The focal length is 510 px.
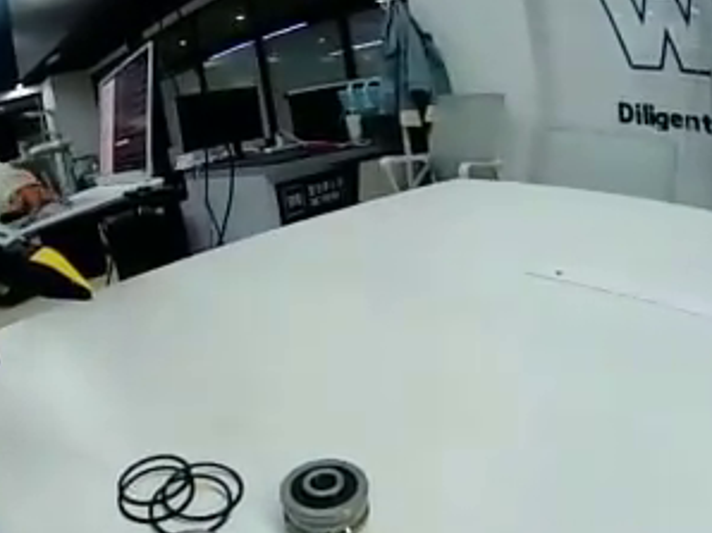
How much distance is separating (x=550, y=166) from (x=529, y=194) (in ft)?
1.478

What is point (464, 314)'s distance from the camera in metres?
0.452

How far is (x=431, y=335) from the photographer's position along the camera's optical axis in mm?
414

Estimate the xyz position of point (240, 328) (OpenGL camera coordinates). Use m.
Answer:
(-0.107, -0.057, -0.459)

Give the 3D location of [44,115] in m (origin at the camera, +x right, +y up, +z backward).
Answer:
(-2.780, 1.537, -3.941)

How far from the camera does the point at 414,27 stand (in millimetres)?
2476

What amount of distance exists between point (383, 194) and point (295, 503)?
7.994 ft

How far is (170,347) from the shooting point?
0.430 metres

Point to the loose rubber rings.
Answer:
[178, 491]

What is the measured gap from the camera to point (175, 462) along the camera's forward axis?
0.885 feet

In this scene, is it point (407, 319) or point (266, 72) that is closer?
point (407, 319)

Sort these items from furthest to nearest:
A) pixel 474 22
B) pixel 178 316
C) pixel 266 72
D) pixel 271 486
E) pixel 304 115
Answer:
pixel 266 72 > pixel 304 115 > pixel 474 22 > pixel 178 316 > pixel 271 486

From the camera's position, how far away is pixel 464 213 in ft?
2.840

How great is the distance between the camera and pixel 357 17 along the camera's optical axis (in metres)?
3.669

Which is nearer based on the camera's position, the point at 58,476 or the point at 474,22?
the point at 58,476

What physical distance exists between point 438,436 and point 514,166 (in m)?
2.537

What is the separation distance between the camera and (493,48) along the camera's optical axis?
2.504 m

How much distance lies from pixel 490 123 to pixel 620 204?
5.796 ft
